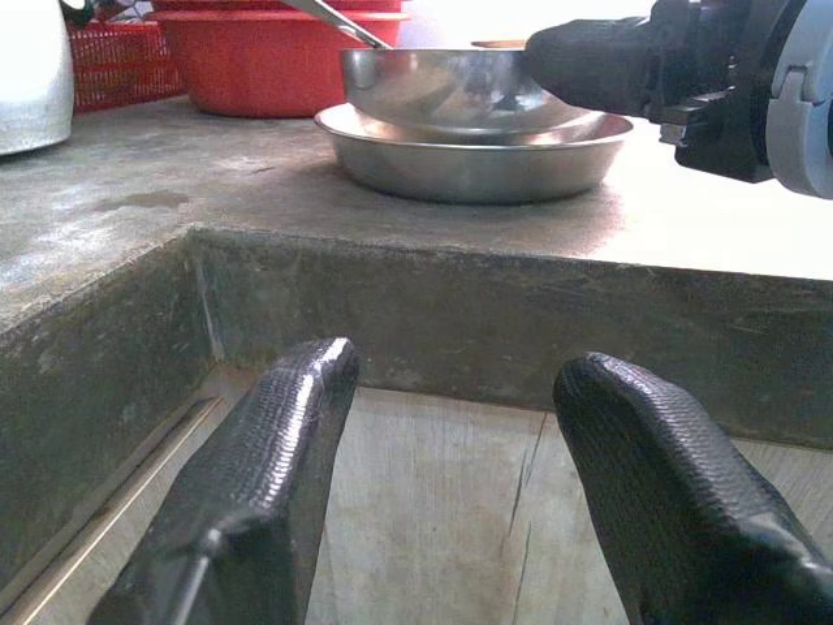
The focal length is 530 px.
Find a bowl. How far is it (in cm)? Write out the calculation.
Pixel: (464, 91)
Edges: (462, 50), (462, 133)
Apparent size = 133 − 50 = 83 px
True size ≈ 3.6 cm
Depth = focal length × true size / apparent size = 530 × 3.6 / 83 = 23.0 cm
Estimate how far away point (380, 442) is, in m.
0.297
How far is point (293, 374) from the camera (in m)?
0.079
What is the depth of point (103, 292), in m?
0.187
